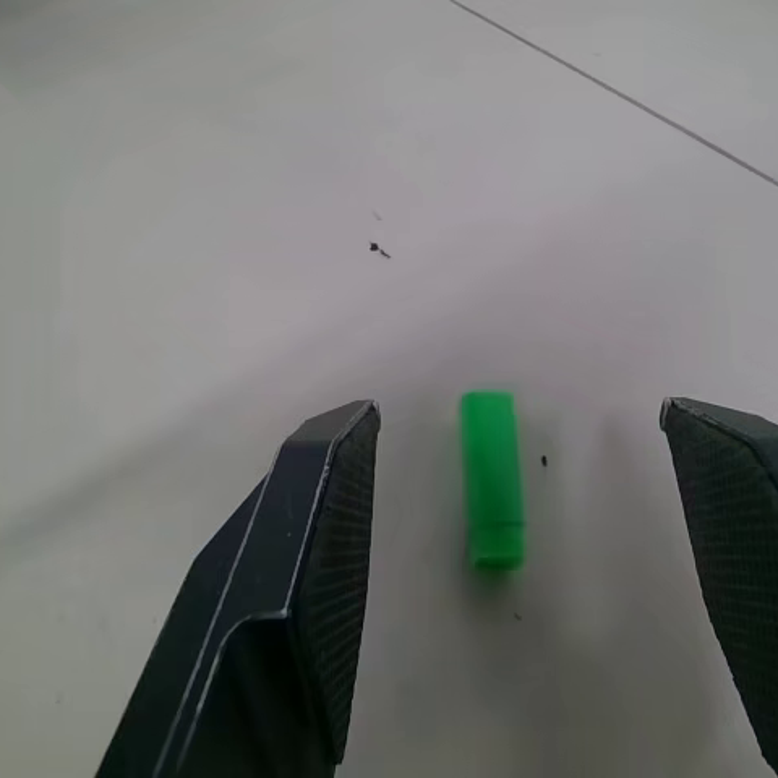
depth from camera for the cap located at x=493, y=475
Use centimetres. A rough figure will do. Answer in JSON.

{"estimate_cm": 11}

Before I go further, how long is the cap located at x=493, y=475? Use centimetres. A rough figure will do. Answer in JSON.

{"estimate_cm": 3}

